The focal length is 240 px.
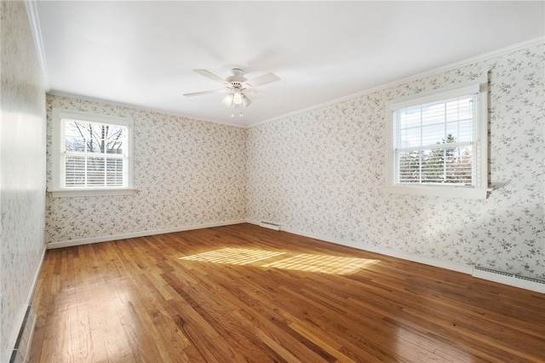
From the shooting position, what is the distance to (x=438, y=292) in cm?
238

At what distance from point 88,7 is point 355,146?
3.54 meters

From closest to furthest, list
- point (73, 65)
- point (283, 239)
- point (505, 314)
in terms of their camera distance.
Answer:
1. point (505, 314)
2. point (73, 65)
3. point (283, 239)

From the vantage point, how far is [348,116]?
4023mm

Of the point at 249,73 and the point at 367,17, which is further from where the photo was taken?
the point at 249,73

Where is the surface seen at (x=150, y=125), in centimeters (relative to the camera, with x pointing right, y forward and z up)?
(-240, 477, 110)

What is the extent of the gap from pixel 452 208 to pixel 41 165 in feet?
17.2

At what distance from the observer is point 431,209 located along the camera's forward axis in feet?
10.3

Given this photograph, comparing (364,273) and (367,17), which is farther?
(364,273)

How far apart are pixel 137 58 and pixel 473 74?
3880 mm

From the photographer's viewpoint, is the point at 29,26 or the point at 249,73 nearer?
the point at 29,26

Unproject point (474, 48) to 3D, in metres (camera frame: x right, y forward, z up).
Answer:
(2.17, 2.61, 1.42)

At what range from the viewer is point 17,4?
162 centimetres

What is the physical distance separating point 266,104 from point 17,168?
3524mm

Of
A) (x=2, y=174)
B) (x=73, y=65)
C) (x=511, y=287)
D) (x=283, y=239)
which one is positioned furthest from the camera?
(x=283, y=239)

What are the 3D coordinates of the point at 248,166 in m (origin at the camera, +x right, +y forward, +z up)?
(-0.62, 6.20, 0.38)

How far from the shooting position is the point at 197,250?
376cm

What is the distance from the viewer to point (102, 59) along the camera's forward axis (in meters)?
2.80

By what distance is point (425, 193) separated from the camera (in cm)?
317

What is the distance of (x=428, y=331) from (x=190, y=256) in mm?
2895

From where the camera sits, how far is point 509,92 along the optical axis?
262 centimetres

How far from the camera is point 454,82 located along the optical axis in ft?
9.70

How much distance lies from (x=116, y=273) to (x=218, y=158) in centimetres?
338
